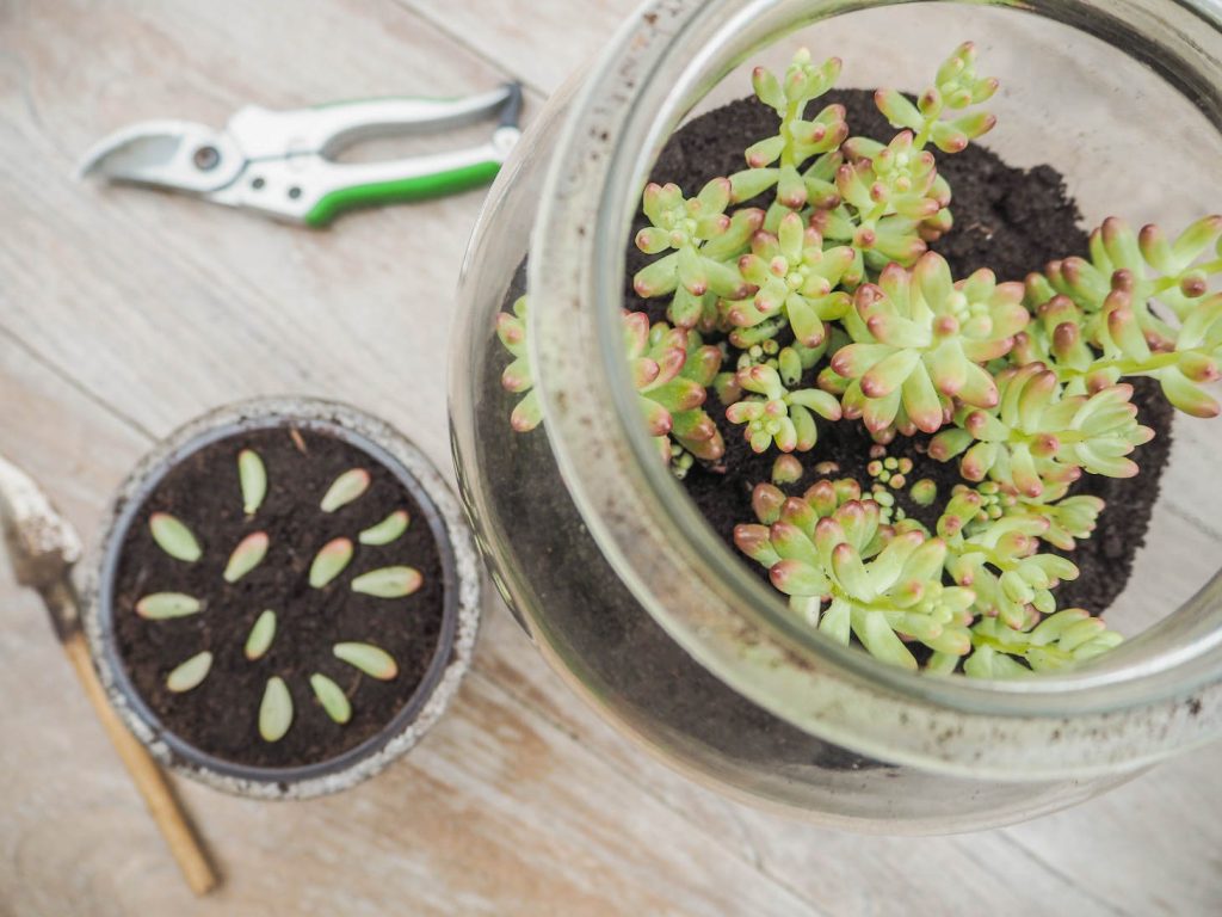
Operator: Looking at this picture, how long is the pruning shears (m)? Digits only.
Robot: 0.192
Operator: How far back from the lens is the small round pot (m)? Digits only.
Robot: 0.669
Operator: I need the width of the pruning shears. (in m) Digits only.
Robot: 0.050
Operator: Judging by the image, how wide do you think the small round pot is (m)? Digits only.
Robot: 0.160
